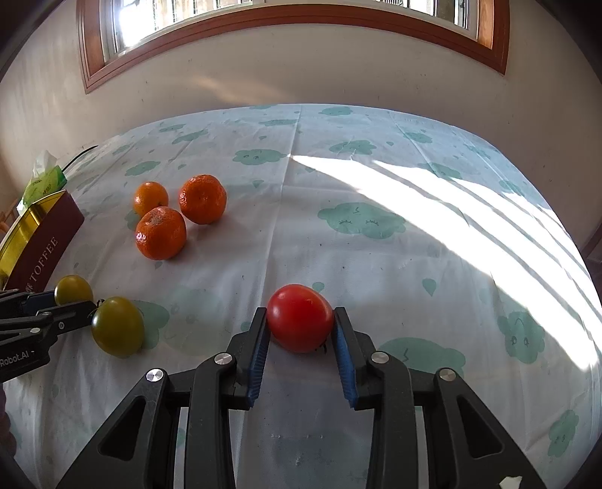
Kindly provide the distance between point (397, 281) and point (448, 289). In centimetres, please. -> about 4.1 centimetres
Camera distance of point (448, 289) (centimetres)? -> about 13.7 centimetres
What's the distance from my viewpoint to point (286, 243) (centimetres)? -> about 16.5 centimetres
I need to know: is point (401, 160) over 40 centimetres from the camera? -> no
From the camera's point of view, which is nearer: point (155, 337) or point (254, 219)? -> point (155, 337)
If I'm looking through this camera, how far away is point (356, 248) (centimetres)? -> about 16.1 centimetres
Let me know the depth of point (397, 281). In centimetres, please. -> about 14.2 centimetres
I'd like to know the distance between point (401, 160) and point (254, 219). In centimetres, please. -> about 19.9 centimetres
